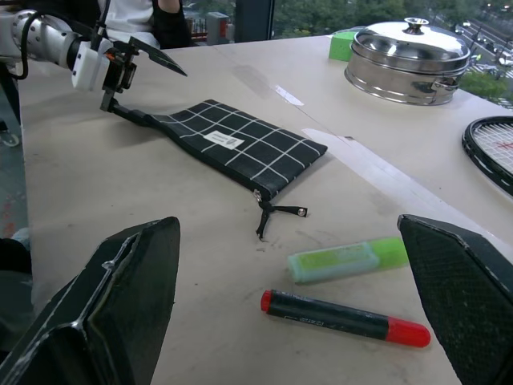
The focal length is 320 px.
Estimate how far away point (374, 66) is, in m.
0.541
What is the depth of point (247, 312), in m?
0.227
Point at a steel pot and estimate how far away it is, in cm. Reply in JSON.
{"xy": [409, 52], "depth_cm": 50.8}
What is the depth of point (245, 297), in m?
0.236
